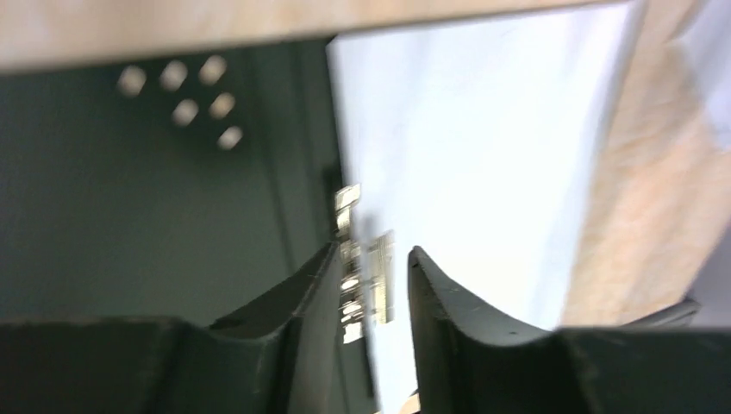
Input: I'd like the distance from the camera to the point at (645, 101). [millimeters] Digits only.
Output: 303
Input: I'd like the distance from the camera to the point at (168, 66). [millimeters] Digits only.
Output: 149
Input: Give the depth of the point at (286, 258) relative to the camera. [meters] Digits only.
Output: 0.217
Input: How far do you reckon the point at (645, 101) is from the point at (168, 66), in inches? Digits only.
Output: 13.6
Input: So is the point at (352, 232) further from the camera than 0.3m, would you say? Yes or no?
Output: No.
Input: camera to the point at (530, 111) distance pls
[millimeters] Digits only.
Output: 250
